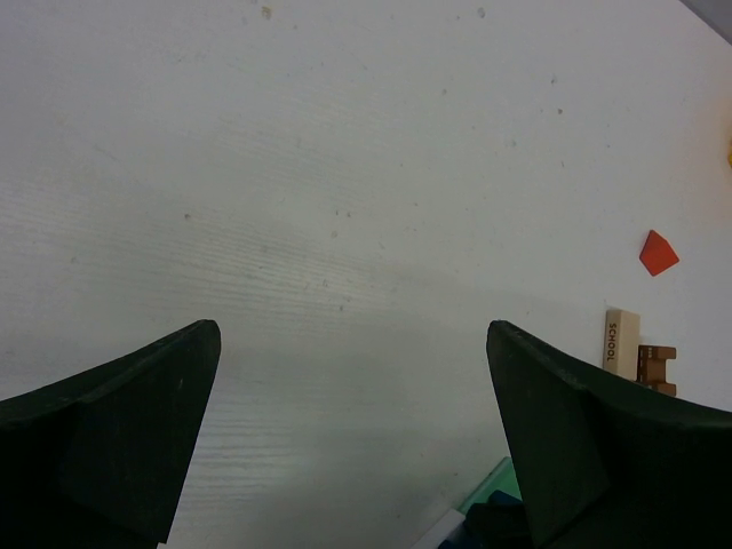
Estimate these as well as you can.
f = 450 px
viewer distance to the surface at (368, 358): 0.279 meters
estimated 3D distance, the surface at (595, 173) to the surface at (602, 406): 0.385 meters
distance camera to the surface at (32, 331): 0.197 meters
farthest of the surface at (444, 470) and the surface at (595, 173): the surface at (595, 173)
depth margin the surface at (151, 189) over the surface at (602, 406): 0.147 meters
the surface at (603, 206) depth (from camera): 0.408 meters
